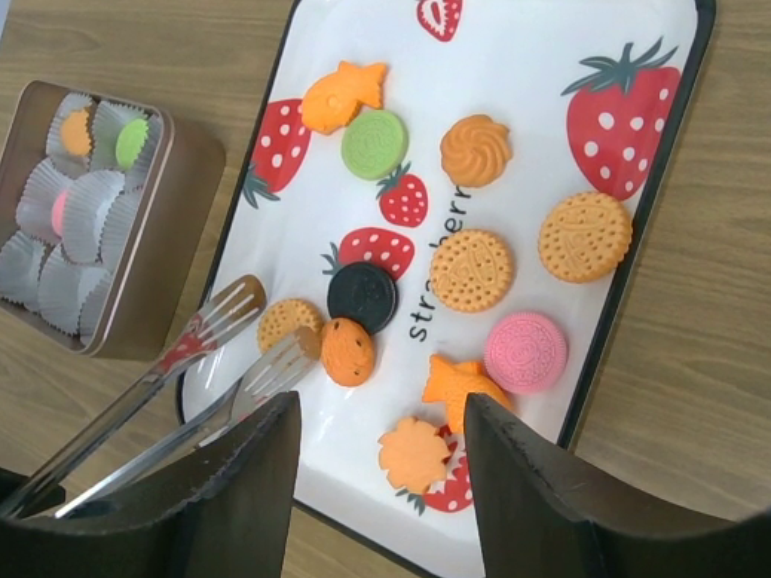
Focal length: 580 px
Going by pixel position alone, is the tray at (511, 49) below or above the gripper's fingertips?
above

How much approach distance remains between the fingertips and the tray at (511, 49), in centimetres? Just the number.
26.1

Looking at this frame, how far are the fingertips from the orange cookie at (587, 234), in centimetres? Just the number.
18.9

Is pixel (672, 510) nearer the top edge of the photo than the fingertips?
no

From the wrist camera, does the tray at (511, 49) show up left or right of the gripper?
right

